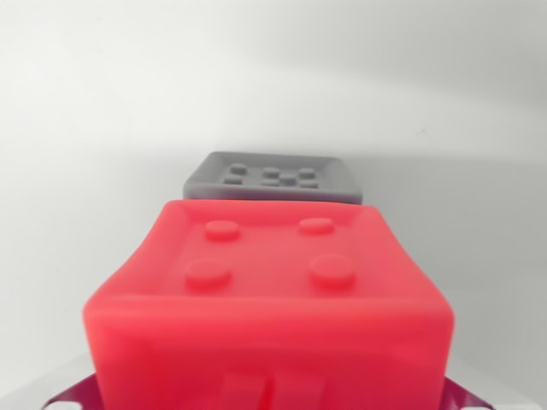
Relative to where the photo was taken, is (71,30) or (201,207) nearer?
(201,207)

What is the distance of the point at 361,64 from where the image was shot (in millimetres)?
165

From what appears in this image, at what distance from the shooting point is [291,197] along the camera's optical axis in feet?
0.399

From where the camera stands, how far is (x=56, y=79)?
16.7 centimetres

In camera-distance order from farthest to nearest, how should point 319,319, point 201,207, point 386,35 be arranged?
point 386,35 → point 201,207 → point 319,319

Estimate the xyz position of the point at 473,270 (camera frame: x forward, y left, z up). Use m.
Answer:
(0.189, -0.084, -0.028)

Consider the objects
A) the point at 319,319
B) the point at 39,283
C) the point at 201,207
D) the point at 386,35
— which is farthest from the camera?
the point at 39,283

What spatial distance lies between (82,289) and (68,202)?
4.0 cm

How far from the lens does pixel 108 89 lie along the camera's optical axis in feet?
0.551

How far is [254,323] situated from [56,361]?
7.00 inches

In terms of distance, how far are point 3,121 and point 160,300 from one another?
0.146 meters

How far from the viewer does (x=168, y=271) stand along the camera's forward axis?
0.077m

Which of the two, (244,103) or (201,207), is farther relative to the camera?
(244,103)

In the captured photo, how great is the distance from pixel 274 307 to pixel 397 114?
12.5 cm

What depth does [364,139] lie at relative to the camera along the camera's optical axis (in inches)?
6.81

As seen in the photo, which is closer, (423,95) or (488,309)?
(423,95)

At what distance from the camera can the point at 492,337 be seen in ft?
0.651

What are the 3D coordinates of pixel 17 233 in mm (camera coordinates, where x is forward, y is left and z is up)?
(185, 112, -11)

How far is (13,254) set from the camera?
7.40 inches

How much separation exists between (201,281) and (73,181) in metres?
0.131

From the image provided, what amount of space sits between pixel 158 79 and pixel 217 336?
0.416 ft

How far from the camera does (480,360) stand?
20.2 centimetres

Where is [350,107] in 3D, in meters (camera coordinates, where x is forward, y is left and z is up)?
(0.169, -0.027, 0.039)
